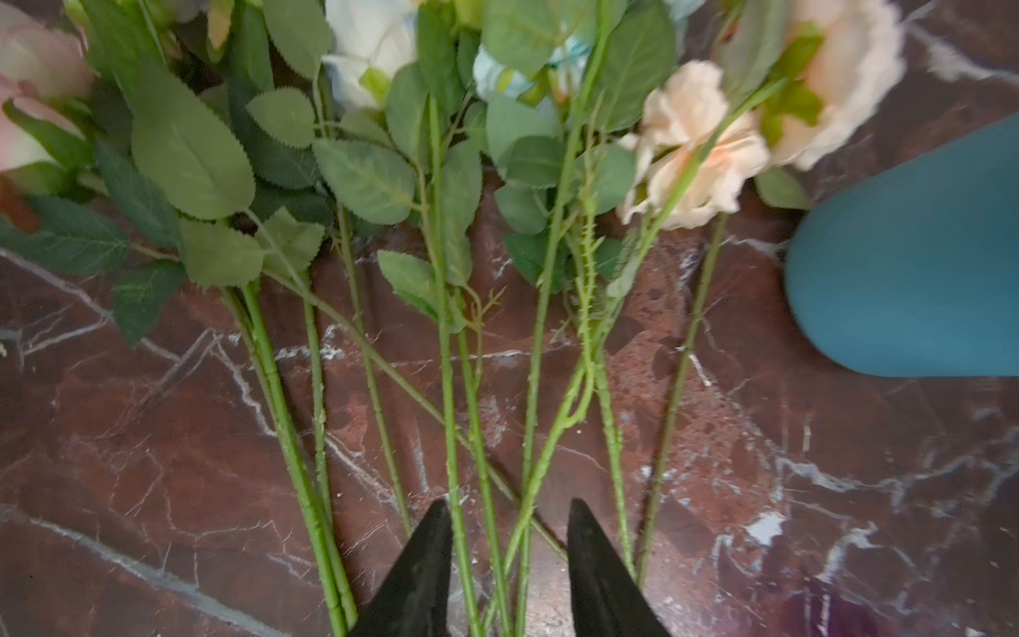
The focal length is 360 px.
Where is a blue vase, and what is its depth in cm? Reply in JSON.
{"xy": [904, 255], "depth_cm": 14.6}
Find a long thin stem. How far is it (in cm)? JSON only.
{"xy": [719, 224], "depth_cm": 20.9}
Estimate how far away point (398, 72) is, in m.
0.18
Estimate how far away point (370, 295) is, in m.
0.21
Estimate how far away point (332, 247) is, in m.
0.21
